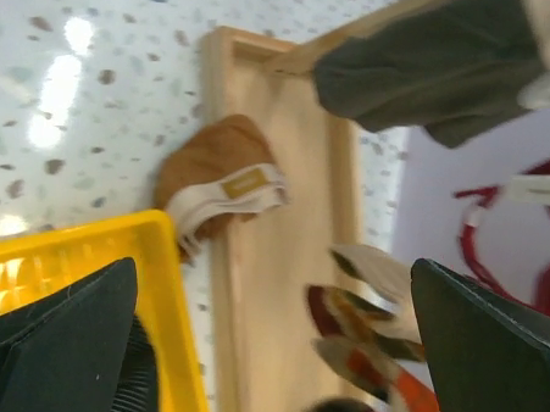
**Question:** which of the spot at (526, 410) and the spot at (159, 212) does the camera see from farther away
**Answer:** the spot at (159, 212)

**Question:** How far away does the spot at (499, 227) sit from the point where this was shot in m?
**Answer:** 0.700 m

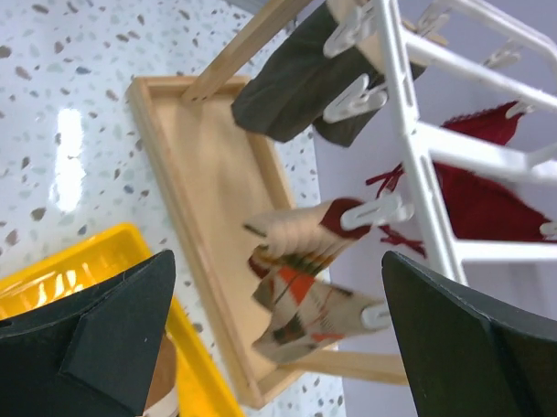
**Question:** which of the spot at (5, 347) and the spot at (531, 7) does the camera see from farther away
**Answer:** the spot at (531, 7)

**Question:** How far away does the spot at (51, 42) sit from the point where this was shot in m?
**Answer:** 0.550 m

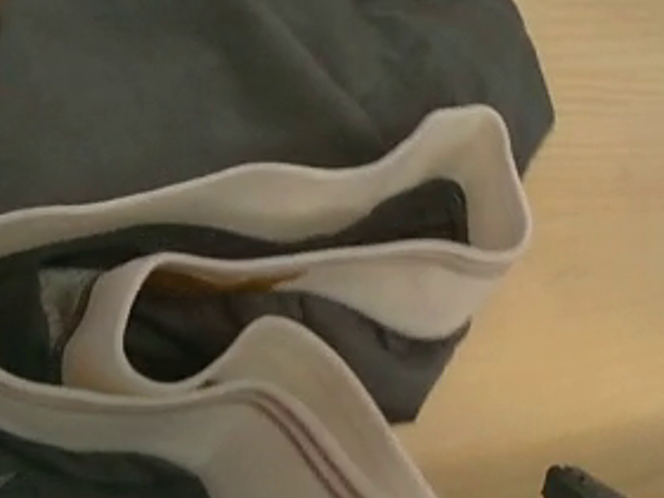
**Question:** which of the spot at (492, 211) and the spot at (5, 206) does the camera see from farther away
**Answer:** the spot at (492, 211)

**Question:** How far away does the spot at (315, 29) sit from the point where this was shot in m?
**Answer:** 0.248 m

